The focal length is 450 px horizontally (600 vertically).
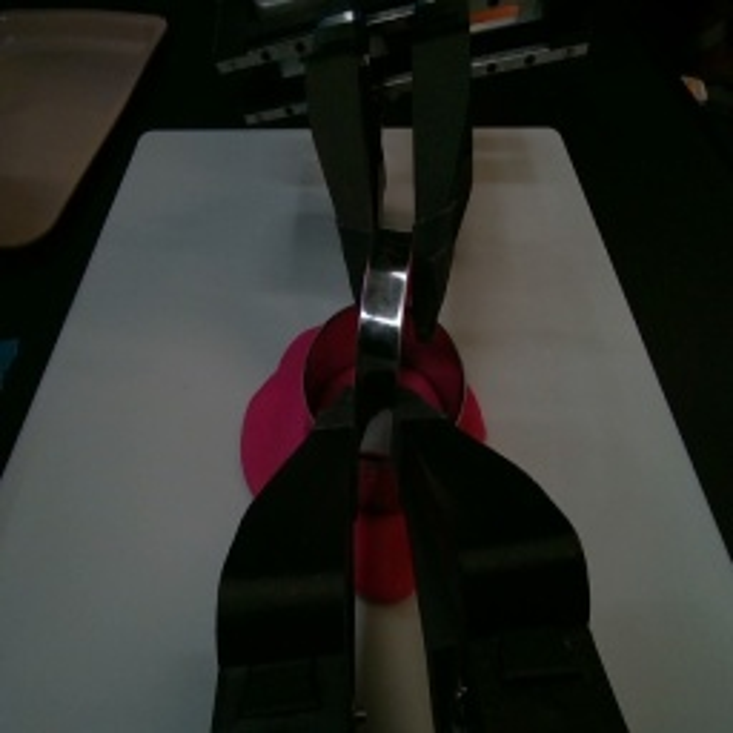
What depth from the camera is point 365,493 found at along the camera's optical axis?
0.139m

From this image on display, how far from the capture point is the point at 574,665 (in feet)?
0.223

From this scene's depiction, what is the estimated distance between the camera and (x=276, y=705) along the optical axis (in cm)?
6.6

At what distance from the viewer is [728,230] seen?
8.00 inches

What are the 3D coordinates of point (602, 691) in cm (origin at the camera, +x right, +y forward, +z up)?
(3.5, 6.5, -3.6)

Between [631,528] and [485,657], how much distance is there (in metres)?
0.097

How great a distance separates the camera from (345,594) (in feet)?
0.236

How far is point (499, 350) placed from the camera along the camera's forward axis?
0.169 metres

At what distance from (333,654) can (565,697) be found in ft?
0.114

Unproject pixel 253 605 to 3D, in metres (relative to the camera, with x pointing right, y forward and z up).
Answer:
(-0.018, 0.070, -0.028)

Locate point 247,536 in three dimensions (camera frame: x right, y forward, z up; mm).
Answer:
(-21, 81, -23)

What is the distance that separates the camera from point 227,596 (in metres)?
0.071

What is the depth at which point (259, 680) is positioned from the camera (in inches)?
2.69

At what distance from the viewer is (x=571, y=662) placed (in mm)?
68
